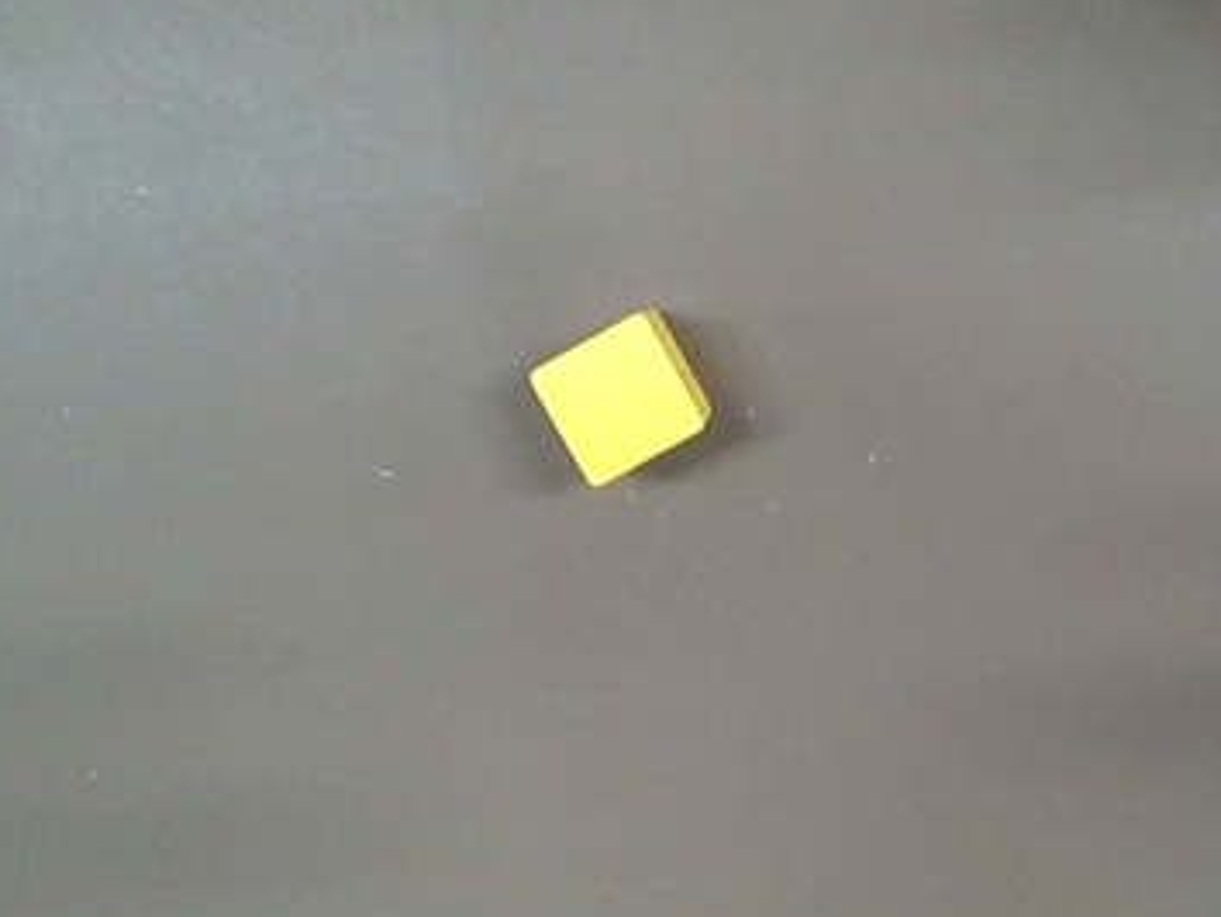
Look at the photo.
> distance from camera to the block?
0.498 m
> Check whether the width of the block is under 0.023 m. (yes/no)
no
